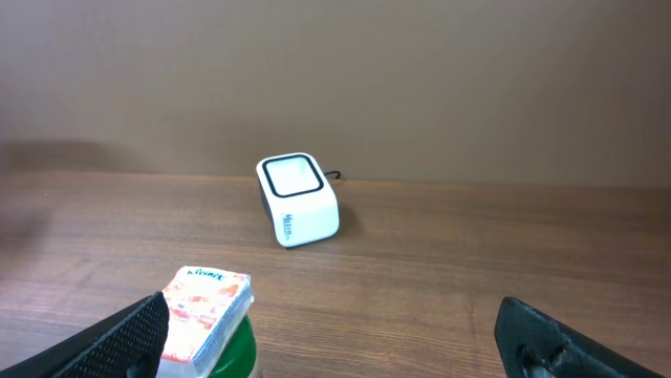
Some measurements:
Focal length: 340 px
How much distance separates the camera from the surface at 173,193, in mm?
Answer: The depth is 622 mm.
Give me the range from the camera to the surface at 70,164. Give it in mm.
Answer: Around 752 mm.
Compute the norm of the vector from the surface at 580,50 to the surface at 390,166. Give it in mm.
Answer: I get 327 mm.
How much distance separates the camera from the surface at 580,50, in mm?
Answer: Maybe 487 mm.
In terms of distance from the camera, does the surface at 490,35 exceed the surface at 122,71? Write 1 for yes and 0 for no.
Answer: 0
